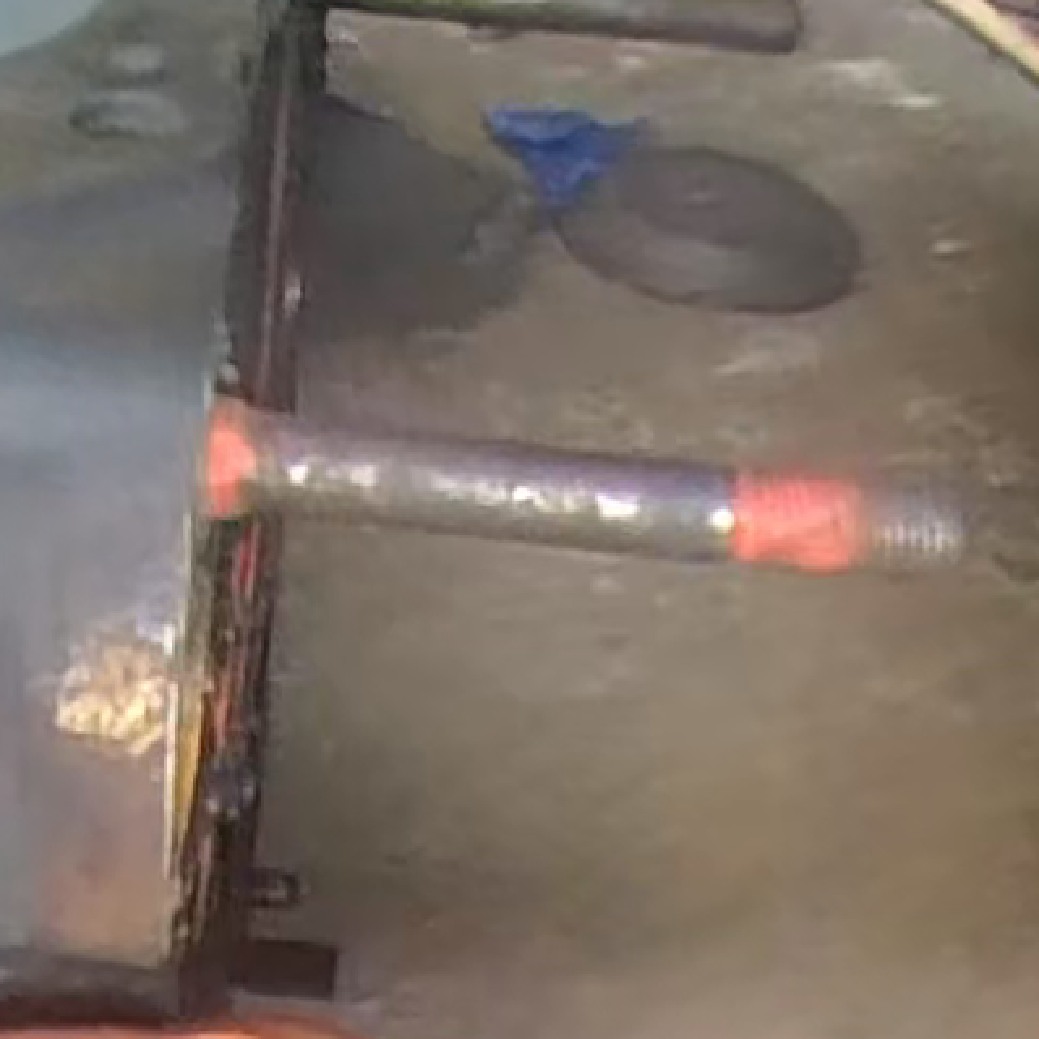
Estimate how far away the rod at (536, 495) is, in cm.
19.2
